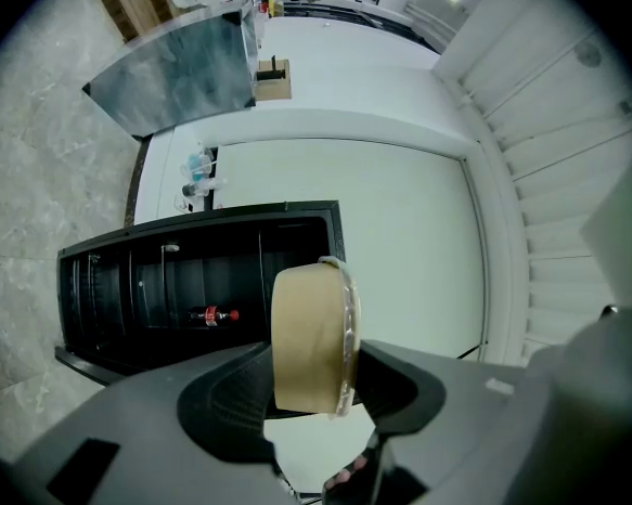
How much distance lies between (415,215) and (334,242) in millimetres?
986

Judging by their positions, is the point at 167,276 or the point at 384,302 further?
the point at 384,302

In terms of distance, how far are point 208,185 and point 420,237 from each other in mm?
1359

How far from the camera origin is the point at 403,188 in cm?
103.9

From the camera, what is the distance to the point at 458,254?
3.498ft

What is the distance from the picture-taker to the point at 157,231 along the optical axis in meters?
0.279

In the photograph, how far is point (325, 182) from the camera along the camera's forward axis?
95.6cm

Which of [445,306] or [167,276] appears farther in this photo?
[445,306]

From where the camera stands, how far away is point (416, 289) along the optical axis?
972 millimetres

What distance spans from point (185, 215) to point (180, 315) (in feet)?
1.577

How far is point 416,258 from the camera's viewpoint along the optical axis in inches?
39.32

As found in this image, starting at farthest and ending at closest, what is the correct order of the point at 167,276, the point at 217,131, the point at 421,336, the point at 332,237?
the point at 421,336
the point at 217,131
the point at 167,276
the point at 332,237

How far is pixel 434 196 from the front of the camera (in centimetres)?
107.8

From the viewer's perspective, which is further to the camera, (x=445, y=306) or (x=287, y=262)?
(x=445, y=306)

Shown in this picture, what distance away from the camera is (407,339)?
918 mm

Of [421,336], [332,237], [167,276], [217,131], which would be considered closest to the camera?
[332,237]

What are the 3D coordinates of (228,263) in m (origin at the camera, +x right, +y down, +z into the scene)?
(-0.332, 0.041, 0.570)

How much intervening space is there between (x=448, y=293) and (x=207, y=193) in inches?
68.31

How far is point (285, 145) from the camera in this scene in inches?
36.80

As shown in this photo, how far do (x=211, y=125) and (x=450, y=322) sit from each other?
6.892 ft

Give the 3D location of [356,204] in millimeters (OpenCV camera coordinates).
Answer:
(245, -296, 973)

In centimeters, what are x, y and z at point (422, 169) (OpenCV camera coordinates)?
(82.3, -64.8, 108.5)

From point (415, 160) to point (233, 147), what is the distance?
1.306 m
